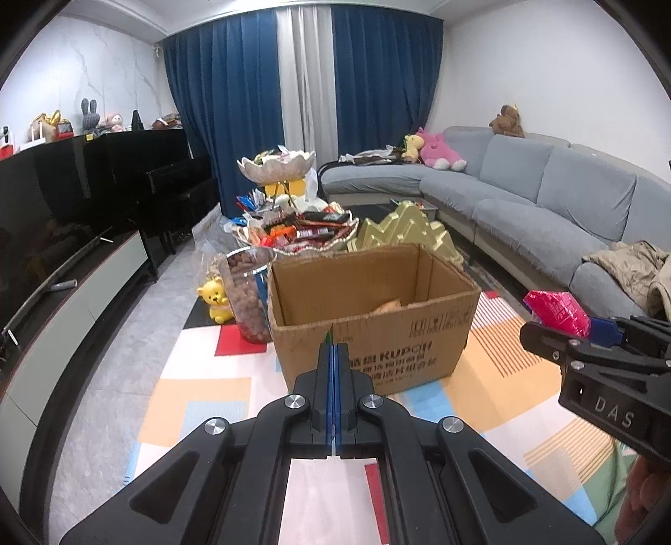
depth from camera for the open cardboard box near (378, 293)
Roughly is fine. 0.41 metres
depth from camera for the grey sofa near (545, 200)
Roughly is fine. 1.15 metres
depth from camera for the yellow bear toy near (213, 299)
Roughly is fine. 0.45 metres
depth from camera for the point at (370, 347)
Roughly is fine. 0.26 metres
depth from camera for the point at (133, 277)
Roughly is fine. 1.23 metres
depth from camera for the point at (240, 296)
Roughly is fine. 0.38 metres
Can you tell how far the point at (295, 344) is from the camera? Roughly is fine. 0.24 metres
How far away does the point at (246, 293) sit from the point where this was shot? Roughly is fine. 0.37 metres
